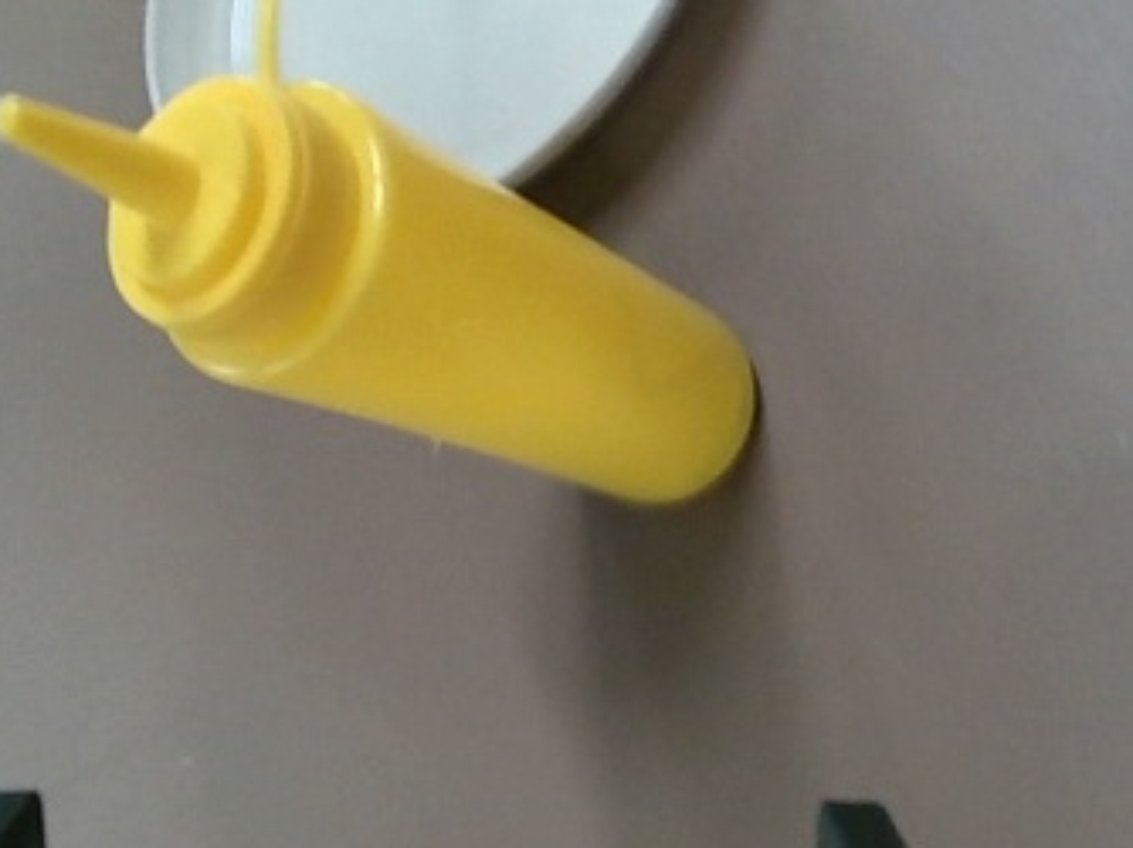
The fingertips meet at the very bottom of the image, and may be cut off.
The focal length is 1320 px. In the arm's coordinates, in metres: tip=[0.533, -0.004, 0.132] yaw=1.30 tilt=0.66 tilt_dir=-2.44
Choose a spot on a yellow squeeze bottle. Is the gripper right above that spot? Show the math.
Yellow squeeze bottle: pixel (313, 259)
Going straight down, the gripper lands at: (820, 760)
Offset right in the image ~ -0.018 m
Offset up in the image ~ 0.076 m
Image right, in the arm's axes = (cos(yaw), sin(yaw)) = (cos(1.30), sin(1.30)) = (0.267, 0.964)
Image up, in the arm's axes = (-sin(yaw), cos(yaw)) = (-0.964, 0.267)
Move = offset right * image right + offset up * image up = -0.018 * (0.267, 0.964) + 0.076 * (-0.964, 0.267) = (-0.078, 0.003) m
New position = tip + move = (0.533, -0.004) + (-0.078, 0.003) = (0.455, -0.001) m
Length of the move = sqrt((-0.078)**2 + 0.003**2) = 0.078 m
Lined up (within 0.02 m)? 0.078 >= 0.02, so no
